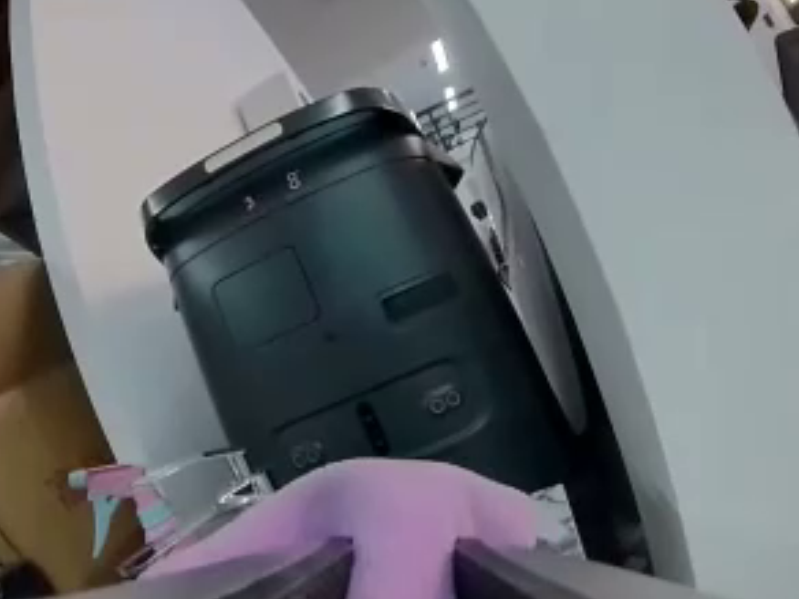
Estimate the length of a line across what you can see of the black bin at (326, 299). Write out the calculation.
Real span ≈ 51.0 cm
Opposite edges: (211, 396), (497, 271)
Span in pixels = sqrt((497 - 211)^2 + (396 - 271)^2) = 312 px
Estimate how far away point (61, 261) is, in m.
0.67
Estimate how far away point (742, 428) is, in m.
0.27
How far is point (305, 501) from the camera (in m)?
0.12
